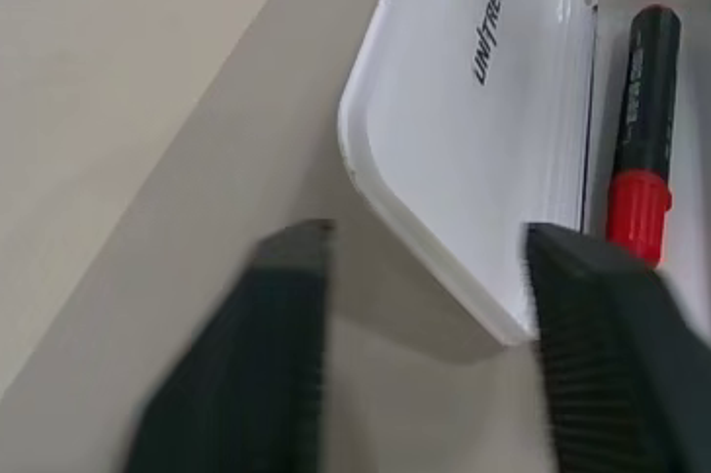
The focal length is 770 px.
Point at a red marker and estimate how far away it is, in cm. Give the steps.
Location: (641, 200)
Opposite edges: (620, 131), (670, 137)
Apparent size = sqrt((670 - 620)^2 + (137 - 131)^2) = 50 px
True size ≈ 1.6 cm
Distance = focal length * true size / apparent size = 770 * 1.6 / 50 = 24.6 cm
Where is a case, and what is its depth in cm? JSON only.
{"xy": [481, 102], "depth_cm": 22.2}
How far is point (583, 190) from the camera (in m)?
0.247
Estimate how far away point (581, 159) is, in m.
0.253
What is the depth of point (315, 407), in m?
0.079
